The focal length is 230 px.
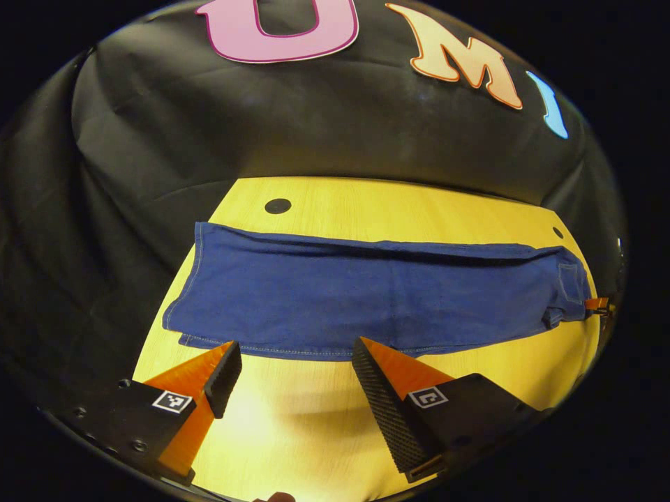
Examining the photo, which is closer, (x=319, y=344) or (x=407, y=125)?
(x=319, y=344)

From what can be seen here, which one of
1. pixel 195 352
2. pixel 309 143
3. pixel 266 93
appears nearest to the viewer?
pixel 195 352

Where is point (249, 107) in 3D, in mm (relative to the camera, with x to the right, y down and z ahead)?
(-149, -322, 327)

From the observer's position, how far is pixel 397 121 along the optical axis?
35.8 centimetres

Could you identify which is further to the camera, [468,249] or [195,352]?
[468,249]

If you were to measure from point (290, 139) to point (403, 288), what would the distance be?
1.250ft

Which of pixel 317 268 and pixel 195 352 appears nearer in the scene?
pixel 195 352

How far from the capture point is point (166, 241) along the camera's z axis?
1.854 feet

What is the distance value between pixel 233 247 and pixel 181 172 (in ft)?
1.042

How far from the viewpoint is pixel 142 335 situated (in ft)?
1.556

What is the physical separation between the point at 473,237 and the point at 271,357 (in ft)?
1.406

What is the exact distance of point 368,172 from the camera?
47.8cm

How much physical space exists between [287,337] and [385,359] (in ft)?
0.548

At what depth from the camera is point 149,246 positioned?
0.524 meters

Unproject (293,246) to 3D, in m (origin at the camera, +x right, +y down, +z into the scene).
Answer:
(-0.064, -0.008, 0.341)

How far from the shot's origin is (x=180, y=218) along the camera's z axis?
20.79 inches

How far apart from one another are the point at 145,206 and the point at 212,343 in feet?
1.715

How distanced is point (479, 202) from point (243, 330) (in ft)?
1.963

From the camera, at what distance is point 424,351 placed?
0.247 metres

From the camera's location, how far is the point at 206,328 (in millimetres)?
241

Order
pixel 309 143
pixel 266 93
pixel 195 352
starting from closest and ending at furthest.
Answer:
pixel 195 352
pixel 266 93
pixel 309 143

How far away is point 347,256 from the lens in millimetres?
341

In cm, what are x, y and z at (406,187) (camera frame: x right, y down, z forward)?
(17.3, -16.8, 48.9)
